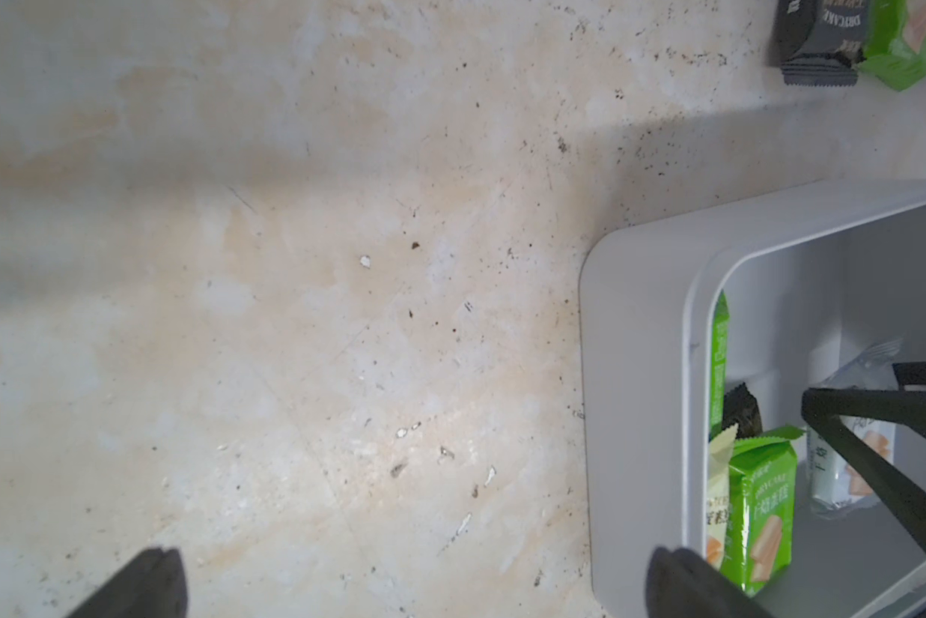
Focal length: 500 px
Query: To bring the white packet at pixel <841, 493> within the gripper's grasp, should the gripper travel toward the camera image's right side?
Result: Yes
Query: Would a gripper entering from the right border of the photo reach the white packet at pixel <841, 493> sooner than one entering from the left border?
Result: Yes
